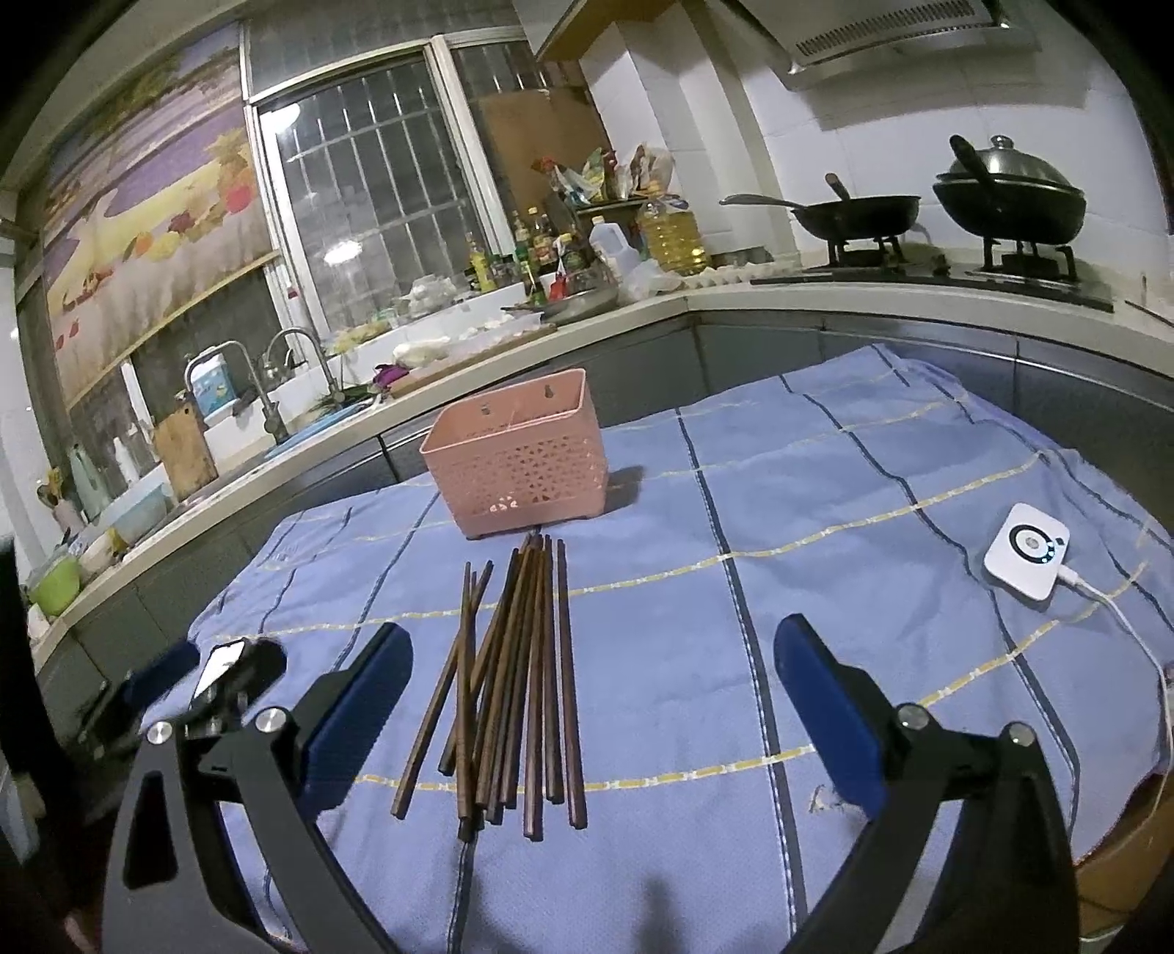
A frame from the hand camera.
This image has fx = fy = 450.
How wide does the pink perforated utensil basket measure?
It measures about 0.163 m.
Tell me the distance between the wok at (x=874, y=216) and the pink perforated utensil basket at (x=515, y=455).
About 0.828 m, straight-line.
